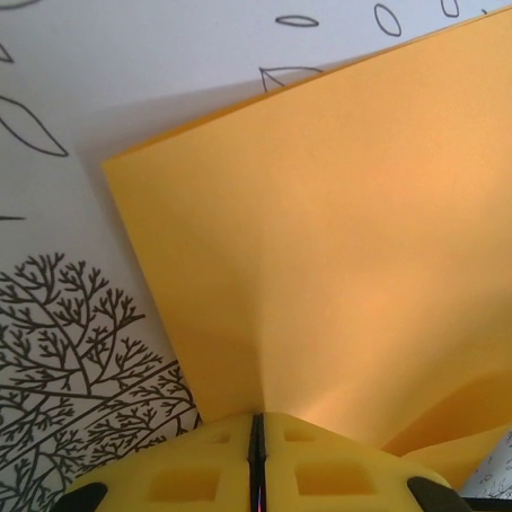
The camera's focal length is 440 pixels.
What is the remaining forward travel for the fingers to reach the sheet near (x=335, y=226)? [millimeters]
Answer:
Still 11mm.
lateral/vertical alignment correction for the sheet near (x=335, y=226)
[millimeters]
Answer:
15mm right and 43mm up, roughly.
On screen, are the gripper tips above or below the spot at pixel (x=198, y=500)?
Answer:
The gripper tips appear above the spot at pixel (x=198, y=500) in the image.
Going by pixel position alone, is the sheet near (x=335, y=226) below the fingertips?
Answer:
No.
